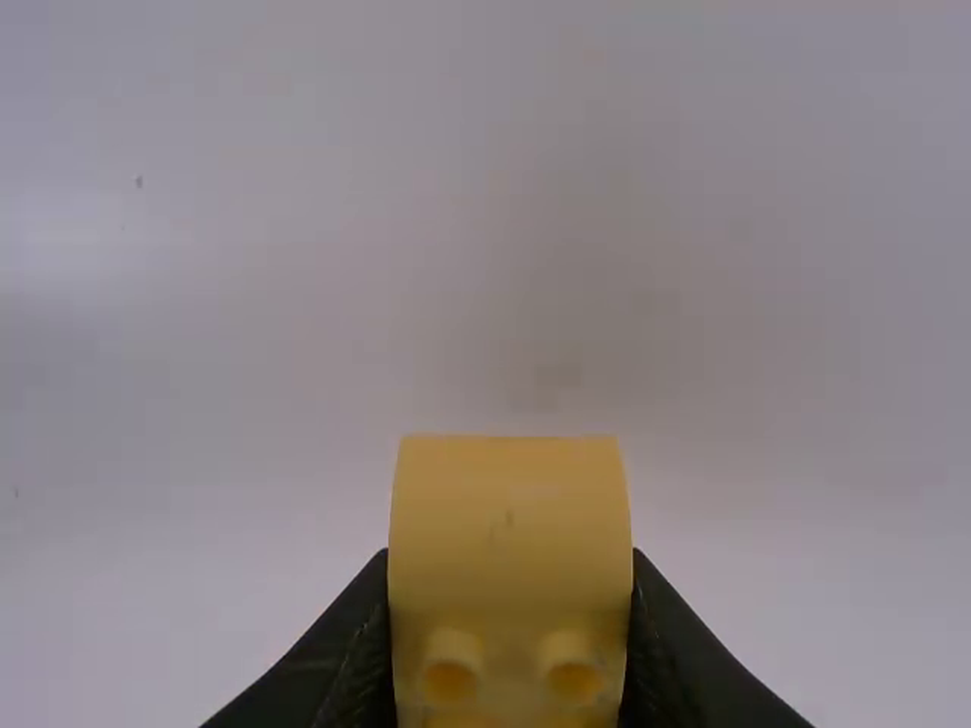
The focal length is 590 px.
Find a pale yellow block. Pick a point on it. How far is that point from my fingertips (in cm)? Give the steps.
Where the fingertips would meet: at (501, 584), depth: about 9.5 cm
Pale yellow block: at (510, 549), depth: about 7.8 cm
Forward = object depth - fingertip depth = 7.8 - 9.5 = -1.7 cm
Right of the fingertips: about 0.1 cm
Down from the fingertips: about -1.1 cm
Total distance = sqrt(forward^2 + right^2 + down^2) = sqrt((-1.7)^2 + 0.1^2 + (-1.1)^2) = 2.0 cm
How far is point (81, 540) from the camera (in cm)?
17.1
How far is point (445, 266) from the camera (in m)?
0.141
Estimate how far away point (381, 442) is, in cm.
15.4
